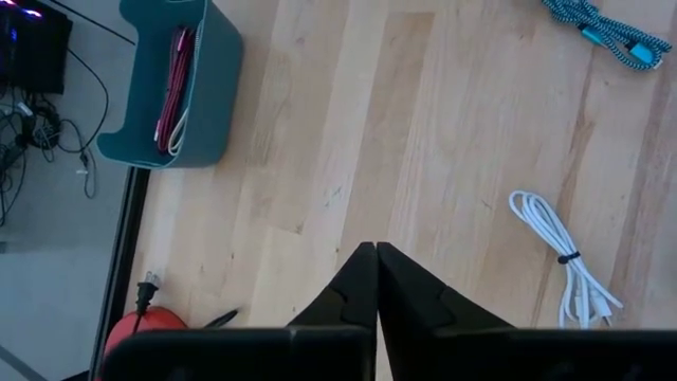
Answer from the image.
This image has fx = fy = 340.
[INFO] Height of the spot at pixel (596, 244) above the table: 0.0 centimetres.
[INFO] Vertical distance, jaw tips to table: 23.2 centimetres.
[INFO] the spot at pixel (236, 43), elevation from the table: 1.9 centimetres.
